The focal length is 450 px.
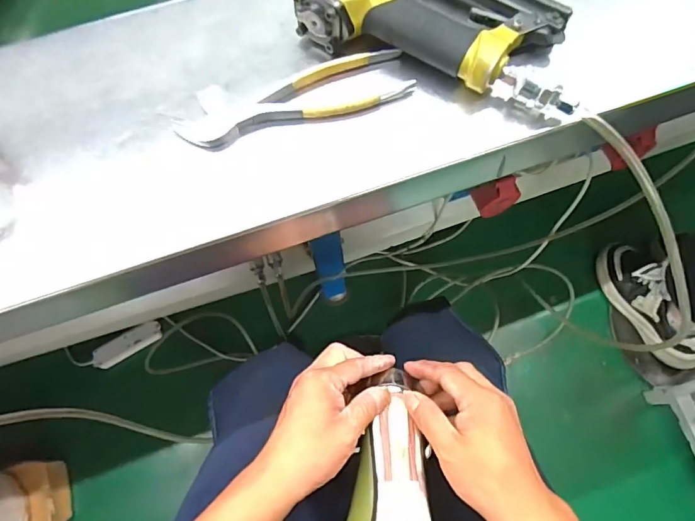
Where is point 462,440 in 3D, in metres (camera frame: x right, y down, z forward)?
(0.089, 0.139, 0.346)

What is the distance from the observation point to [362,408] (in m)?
0.376

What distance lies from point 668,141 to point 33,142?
3.257 ft

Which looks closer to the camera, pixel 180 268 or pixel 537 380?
pixel 180 268

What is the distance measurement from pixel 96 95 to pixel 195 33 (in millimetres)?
101

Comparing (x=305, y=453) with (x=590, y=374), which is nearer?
(x=305, y=453)

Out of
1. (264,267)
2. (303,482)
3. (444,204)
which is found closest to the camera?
(303,482)

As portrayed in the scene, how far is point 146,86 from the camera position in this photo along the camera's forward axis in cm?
37.9

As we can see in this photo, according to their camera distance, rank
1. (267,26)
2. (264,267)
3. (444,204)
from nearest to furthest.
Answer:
(267,26), (264,267), (444,204)

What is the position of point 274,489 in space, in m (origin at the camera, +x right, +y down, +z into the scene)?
(-0.053, 0.168, 0.327)

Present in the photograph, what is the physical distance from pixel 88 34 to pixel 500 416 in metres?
0.482

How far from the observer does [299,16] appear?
0.374 metres

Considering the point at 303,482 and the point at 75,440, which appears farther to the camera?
the point at 75,440

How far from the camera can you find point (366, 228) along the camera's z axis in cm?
88.3

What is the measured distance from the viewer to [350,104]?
363 millimetres

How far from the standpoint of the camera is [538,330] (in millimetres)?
1010

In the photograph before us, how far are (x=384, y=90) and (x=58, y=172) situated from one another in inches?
10.94

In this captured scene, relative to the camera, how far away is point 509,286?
986 mm

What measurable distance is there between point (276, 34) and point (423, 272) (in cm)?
75.0

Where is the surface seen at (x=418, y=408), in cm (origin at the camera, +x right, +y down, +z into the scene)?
(6.1, 12.8, 38.4)

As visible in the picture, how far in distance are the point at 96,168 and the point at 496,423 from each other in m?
0.379

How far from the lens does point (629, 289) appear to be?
99.4 centimetres

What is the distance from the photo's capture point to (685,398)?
2.827 ft
